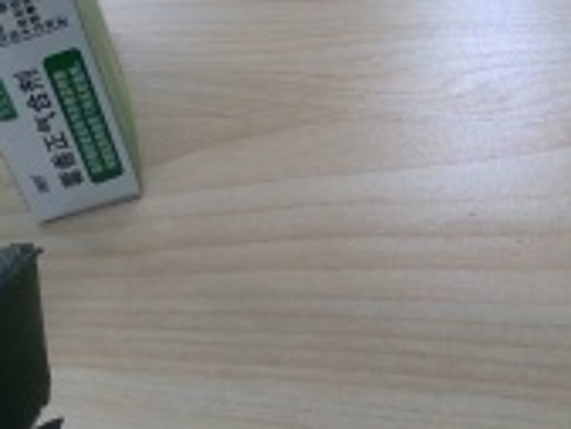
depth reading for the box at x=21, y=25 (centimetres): 15.0
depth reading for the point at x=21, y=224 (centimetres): 18.5
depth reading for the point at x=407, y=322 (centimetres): 15.1
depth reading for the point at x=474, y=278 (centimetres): 15.8
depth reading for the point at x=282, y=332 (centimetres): 15.2
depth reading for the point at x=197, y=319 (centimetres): 15.7
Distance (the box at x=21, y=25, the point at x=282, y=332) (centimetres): 8.2
